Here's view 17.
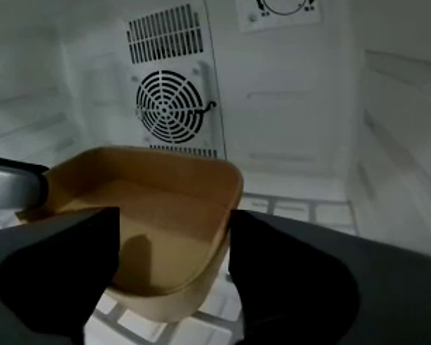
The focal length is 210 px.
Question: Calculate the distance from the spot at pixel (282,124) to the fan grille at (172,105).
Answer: ~105 millimetres

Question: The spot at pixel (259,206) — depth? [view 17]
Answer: ~244 millimetres

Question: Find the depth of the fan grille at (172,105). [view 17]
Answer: ~197 millimetres

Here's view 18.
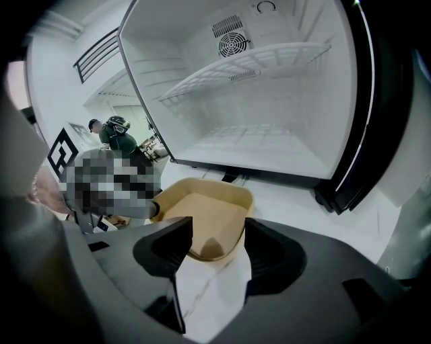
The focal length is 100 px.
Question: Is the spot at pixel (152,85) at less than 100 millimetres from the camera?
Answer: no

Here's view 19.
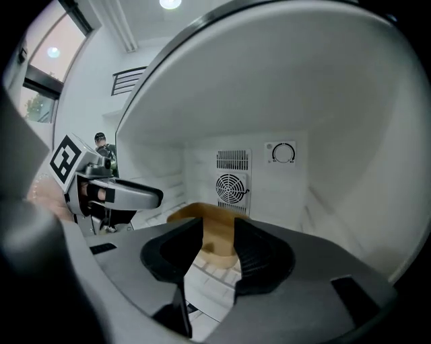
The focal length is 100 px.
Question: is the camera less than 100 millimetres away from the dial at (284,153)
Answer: no

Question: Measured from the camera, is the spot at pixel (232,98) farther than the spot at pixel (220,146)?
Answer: no

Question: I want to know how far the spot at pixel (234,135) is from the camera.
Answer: ~239 millimetres

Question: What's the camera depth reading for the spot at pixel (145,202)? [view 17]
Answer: ~158 millimetres

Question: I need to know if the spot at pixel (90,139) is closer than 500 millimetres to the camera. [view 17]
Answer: yes

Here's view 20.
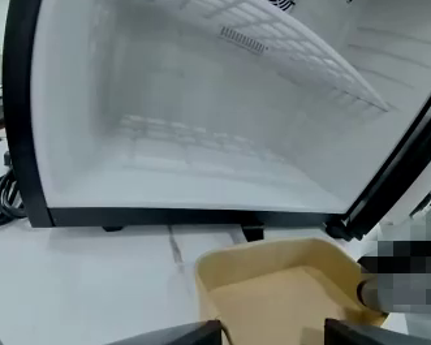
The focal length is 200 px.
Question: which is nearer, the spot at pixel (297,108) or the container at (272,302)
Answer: the container at (272,302)

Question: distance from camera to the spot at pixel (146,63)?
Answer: ~286 millimetres

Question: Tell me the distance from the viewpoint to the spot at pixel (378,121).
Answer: ~236 millimetres

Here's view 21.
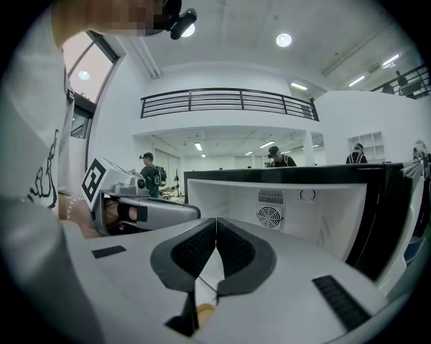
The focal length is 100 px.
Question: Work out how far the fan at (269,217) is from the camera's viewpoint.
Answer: ~313 millimetres

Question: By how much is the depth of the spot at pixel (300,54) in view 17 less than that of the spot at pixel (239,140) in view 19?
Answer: 84 millimetres

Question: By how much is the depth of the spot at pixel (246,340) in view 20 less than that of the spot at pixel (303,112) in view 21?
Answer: 2669 millimetres

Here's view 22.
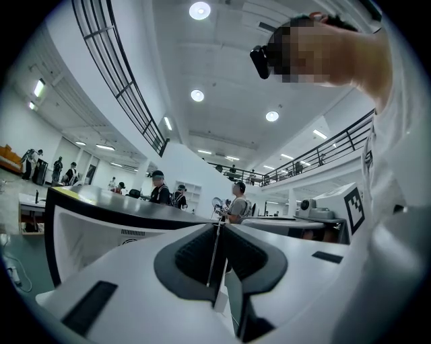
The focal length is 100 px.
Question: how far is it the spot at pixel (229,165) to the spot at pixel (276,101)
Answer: ~4528 millimetres

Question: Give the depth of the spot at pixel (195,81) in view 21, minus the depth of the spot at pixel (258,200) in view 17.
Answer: 2363 millimetres

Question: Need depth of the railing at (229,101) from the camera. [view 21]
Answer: ~2653 millimetres

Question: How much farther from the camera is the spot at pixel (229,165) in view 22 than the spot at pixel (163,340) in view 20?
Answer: 6684 millimetres

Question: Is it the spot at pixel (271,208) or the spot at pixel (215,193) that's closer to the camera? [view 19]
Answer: the spot at pixel (271,208)

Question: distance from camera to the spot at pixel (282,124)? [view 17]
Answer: ~187 millimetres

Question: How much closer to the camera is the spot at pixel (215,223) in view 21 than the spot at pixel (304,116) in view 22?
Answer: 2989 millimetres

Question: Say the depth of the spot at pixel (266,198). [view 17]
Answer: ~235 millimetres

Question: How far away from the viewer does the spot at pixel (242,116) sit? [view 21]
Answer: ~2500 millimetres

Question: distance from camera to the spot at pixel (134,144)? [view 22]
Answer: ~2447 millimetres

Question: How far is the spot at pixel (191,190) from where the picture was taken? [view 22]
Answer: ~3894 millimetres

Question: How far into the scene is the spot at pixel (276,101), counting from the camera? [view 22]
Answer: ~3069 millimetres

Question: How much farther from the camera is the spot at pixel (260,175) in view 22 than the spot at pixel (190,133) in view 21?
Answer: 2946 millimetres

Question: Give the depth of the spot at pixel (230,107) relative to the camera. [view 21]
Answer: ~2665 millimetres

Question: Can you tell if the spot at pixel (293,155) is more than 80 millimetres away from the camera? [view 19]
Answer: yes

